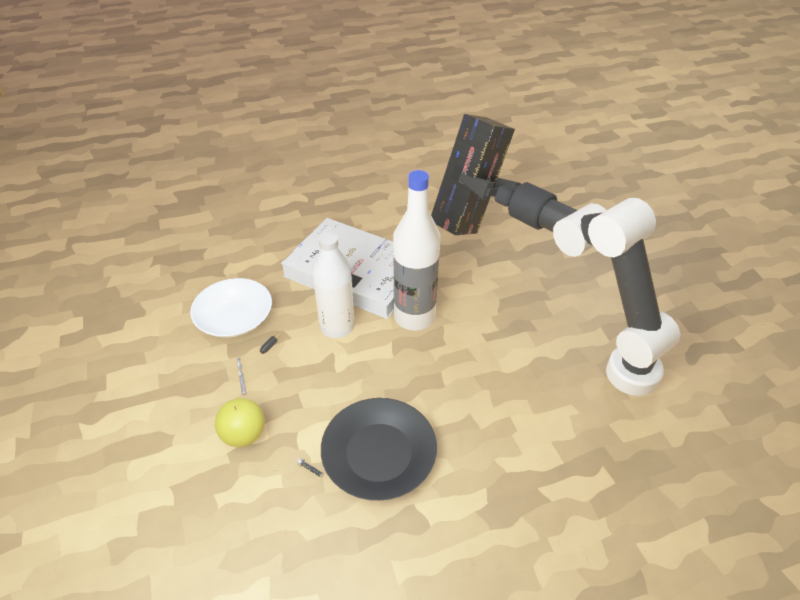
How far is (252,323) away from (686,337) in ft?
2.53

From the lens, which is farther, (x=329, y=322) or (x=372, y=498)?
(x=329, y=322)

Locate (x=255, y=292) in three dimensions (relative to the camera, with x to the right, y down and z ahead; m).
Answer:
(-0.266, -0.014, 1.142)

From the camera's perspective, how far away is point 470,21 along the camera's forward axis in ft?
6.75

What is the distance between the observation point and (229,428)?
89.6 centimetres

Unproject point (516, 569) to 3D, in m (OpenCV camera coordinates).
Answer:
(0.153, 0.353, 0.814)

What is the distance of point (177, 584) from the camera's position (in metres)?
0.80

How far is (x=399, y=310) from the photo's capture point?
1.09 meters

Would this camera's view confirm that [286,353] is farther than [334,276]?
Yes

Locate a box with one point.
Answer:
(472, 160)

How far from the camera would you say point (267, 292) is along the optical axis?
3.681 ft

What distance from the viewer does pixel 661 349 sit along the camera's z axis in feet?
3.07

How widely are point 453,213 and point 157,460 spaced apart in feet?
2.11

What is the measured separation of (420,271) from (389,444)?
277 millimetres

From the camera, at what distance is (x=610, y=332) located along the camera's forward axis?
1.10 meters

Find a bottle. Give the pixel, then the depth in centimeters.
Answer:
(333,288), 100.5 centimeters

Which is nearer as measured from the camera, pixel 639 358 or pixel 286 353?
pixel 639 358

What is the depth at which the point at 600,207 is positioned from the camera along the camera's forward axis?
39.61 inches

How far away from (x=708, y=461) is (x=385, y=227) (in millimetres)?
735
